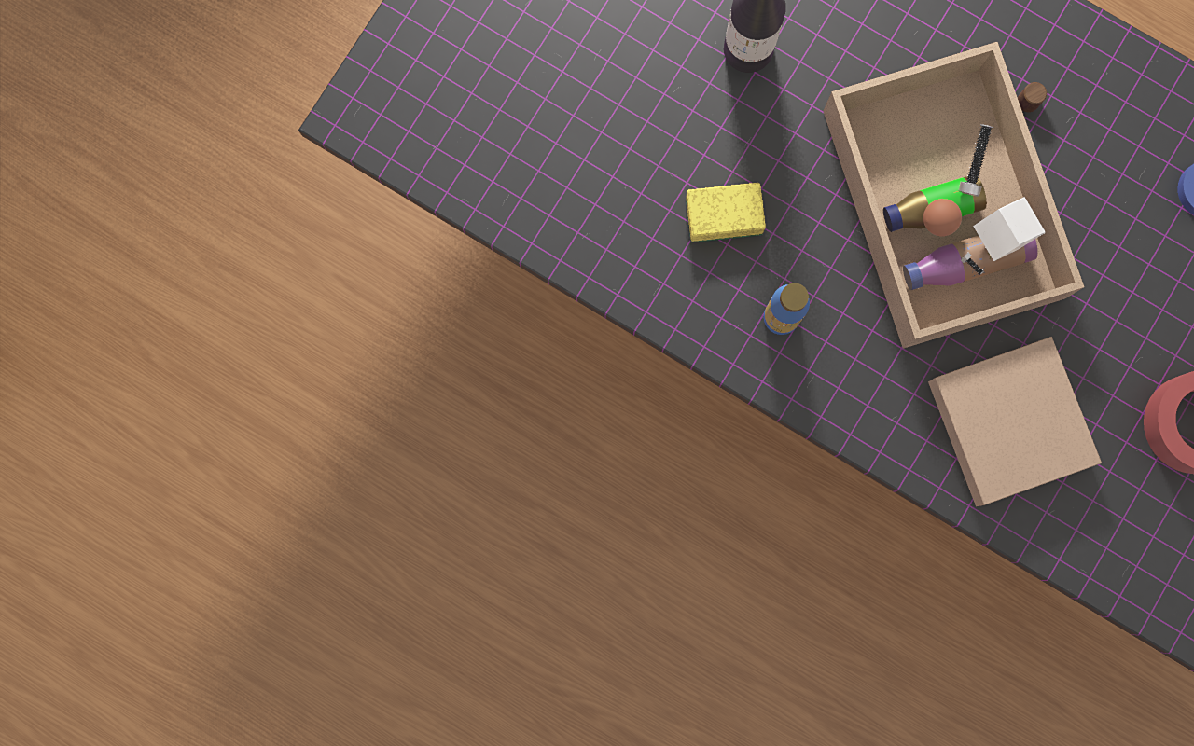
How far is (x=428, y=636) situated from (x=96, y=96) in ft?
3.34

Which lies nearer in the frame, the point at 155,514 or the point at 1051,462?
the point at 1051,462

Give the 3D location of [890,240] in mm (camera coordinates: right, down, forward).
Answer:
(346, -157, 1834)

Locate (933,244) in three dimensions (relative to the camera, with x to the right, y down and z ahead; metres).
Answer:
(0.396, -0.151, 1.833)

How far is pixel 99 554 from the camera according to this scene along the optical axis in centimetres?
241.3

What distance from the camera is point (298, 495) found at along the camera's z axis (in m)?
2.42

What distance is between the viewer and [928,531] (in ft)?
7.89

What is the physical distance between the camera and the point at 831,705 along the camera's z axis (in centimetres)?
237.2

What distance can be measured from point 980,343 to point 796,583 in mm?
693

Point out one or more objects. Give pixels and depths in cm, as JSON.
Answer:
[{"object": "box", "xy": [1014, 421], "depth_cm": 176.6}, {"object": "bottle", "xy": [786, 309], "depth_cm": 169.9}]

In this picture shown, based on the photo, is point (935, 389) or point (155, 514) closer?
point (935, 389)

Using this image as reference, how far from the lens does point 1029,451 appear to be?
1762 millimetres

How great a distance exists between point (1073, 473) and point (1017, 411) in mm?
93

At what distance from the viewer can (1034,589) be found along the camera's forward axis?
94.13 inches

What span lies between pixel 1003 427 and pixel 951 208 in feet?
0.84

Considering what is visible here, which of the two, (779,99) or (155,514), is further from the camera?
(155,514)

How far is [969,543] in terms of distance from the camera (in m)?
2.40

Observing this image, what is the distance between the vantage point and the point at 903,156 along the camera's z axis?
1847 mm
